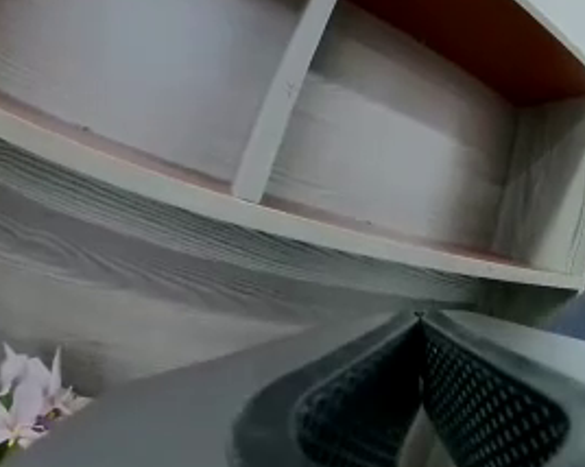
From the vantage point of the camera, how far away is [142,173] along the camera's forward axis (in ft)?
0.491

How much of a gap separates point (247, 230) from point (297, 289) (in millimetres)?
75

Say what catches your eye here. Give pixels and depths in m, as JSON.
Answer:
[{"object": "shelf", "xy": [273, 97], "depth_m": 0.157}]

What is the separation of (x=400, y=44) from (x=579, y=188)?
249mm

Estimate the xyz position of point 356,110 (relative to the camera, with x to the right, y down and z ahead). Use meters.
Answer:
(0.057, -0.118, 0.299)

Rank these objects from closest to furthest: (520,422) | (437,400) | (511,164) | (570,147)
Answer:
1. (520,422)
2. (437,400)
3. (570,147)
4. (511,164)

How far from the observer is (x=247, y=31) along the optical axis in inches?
10.51

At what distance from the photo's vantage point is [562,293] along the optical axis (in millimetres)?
252

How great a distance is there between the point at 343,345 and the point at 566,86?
1.175 ft

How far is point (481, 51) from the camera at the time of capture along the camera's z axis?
25.7cm

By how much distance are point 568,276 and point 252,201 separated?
273 mm

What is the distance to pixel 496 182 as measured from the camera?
35.1cm

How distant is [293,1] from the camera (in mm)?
266

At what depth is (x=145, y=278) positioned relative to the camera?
0.285m

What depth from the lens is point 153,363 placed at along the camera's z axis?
303 mm

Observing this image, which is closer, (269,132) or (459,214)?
(269,132)

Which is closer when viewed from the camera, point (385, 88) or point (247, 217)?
point (247, 217)

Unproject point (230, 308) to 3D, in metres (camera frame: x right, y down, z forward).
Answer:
(-0.054, 0.065, 0.306)
